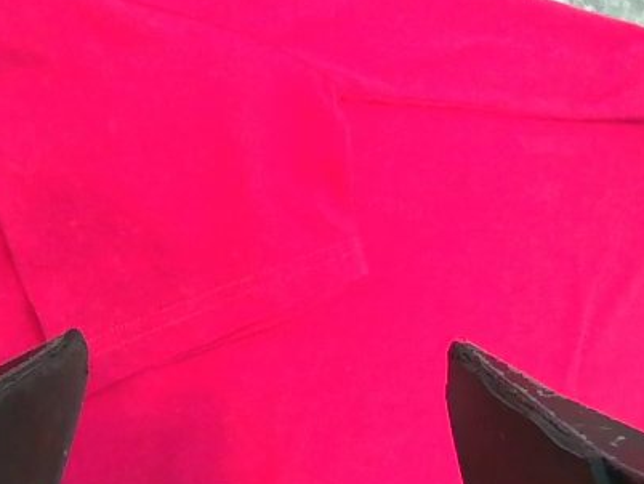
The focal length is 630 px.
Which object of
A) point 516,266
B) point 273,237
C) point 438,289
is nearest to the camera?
point 273,237

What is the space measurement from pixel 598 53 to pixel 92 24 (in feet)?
1.22

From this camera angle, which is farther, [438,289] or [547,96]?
[547,96]

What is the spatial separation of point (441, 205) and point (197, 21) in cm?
17.9

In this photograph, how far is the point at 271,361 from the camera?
0.32 meters

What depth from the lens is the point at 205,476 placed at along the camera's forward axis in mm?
295

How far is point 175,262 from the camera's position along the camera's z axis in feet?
0.95

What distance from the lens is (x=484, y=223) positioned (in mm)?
412

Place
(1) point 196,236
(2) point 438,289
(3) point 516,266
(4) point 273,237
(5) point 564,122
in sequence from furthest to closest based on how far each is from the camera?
(5) point 564,122, (3) point 516,266, (2) point 438,289, (4) point 273,237, (1) point 196,236

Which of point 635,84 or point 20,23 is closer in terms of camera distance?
point 20,23

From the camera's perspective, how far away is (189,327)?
293 millimetres

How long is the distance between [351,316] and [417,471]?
0.10 m

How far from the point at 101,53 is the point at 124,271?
97 millimetres

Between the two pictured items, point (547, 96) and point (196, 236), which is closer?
point (196, 236)

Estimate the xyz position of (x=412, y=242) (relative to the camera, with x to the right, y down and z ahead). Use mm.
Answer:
(53, 1, 377)

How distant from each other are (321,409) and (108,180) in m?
0.16

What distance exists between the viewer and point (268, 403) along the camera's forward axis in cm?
31.6

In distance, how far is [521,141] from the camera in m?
0.44

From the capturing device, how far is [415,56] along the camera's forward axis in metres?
0.38

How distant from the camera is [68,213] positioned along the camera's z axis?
26.5cm

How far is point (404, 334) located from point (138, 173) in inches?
7.01

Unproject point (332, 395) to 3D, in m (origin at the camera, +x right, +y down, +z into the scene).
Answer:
(0.005, 0.083, 0.338)

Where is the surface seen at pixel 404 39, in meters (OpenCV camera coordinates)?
(0.048, -0.119, 0.379)
